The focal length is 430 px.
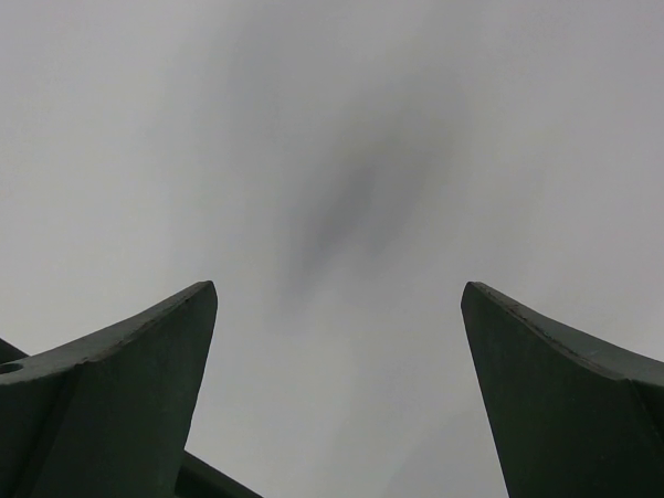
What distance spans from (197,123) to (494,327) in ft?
0.770

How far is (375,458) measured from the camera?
309 millimetres

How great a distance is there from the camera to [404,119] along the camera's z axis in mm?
282

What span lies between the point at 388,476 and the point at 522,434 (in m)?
0.240

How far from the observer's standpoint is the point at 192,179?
0.942ft

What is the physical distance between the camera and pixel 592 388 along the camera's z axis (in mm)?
74

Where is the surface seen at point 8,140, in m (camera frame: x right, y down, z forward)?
(-0.213, -0.071, 0.285)

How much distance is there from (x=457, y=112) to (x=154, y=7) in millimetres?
205

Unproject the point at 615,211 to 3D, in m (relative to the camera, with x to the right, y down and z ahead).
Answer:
(0.193, -0.025, 0.288)

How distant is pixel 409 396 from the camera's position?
11.97 inches

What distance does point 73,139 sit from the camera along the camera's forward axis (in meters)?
0.284

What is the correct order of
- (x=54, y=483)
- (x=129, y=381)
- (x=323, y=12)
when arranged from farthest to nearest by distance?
(x=323, y=12), (x=129, y=381), (x=54, y=483)

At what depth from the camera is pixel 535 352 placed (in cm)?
9.6

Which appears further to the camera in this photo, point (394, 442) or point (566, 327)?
point (394, 442)

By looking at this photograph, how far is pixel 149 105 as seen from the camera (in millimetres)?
282

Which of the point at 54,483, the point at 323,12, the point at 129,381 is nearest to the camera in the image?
the point at 54,483

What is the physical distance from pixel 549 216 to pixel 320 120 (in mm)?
166

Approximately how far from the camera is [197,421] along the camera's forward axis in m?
0.306

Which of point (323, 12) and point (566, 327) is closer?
point (566, 327)

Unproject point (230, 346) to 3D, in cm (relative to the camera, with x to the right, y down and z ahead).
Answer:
(-7.1, 6.8, 30.0)

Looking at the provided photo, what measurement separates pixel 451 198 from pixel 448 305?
73 millimetres

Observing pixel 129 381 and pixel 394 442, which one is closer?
pixel 129 381

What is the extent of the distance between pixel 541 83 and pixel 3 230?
14.61 inches
